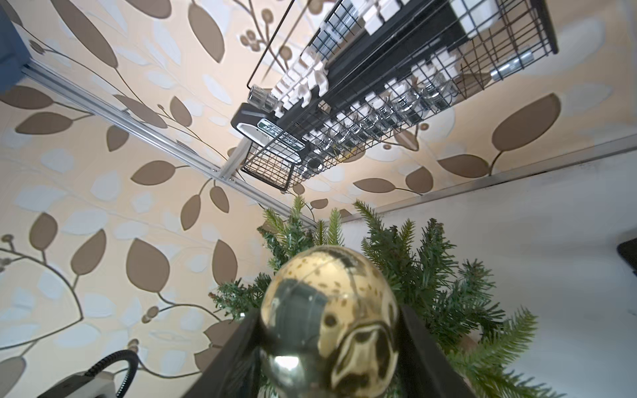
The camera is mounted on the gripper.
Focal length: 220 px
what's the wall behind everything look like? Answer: It has beige wallpaper with a brown and white leaf pattern, next to a plain pale surface.
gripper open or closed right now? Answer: Can't tell for sure, the shiny gold object blocks the view between the fingers.
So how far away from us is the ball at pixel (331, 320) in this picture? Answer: 72mm.
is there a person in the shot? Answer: No, nobody visible.
